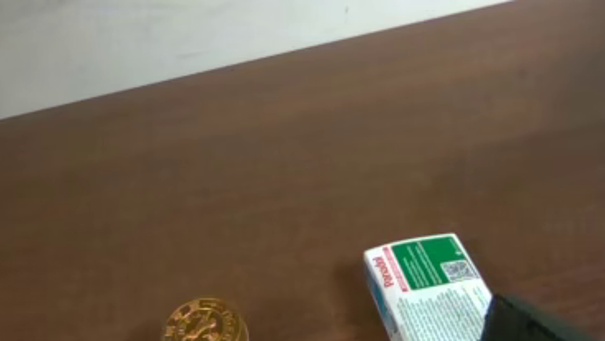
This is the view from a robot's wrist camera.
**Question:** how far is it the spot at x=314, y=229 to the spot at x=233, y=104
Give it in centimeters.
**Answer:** 21.5 centimeters

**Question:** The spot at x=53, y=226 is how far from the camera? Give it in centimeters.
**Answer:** 41.4 centimeters

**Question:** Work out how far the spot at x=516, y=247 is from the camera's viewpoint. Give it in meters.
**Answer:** 0.334 meters

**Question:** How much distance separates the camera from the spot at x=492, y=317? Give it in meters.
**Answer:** 0.099 meters

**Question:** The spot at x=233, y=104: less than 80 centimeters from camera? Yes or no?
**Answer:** Yes

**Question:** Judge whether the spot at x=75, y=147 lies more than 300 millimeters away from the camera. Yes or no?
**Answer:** Yes

